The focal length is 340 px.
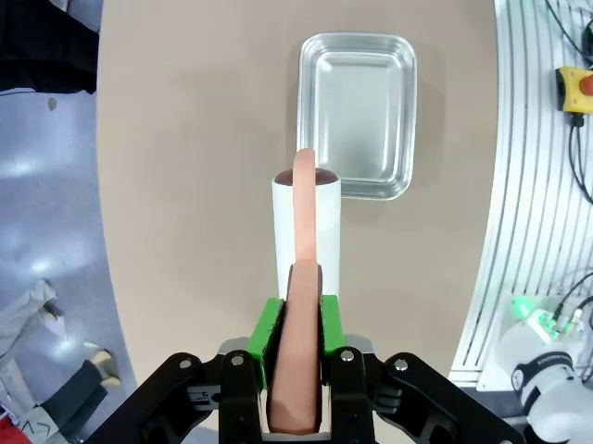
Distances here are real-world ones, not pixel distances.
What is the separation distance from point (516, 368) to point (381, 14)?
613mm

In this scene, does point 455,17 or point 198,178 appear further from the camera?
point 198,178

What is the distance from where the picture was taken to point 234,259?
480 millimetres

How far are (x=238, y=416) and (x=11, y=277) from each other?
2748 mm

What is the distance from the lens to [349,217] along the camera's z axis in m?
0.431

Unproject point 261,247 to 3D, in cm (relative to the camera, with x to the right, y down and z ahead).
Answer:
(-4.7, 2.8, 46.6)

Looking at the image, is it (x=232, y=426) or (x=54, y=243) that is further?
(x=54, y=243)

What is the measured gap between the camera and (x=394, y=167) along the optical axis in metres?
0.399

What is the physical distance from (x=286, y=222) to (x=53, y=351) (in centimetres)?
267.3

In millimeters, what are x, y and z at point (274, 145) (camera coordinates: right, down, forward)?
(-27, -105, 425)

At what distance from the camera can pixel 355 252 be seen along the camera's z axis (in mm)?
441

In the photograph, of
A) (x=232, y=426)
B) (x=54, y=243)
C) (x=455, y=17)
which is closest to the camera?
(x=232, y=426)

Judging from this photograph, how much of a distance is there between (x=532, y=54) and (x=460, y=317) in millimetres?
472

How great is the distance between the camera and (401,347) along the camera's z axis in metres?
0.465

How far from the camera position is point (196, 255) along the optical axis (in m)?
0.492

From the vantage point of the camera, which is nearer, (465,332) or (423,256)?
(423,256)

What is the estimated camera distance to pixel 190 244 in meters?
0.488

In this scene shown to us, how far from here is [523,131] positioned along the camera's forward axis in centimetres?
47.4

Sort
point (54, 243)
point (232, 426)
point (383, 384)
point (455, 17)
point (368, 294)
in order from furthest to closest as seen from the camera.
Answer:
point (54, 243)
point (368, 294)
point (455, 17)
point (383, 384)
point (232, 426)

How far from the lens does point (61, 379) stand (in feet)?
6.618

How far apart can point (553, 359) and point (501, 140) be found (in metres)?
0.390

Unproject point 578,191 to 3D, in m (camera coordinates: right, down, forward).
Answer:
(0.532, -0.066, 0.471)

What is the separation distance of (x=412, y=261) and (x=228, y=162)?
0.921ft
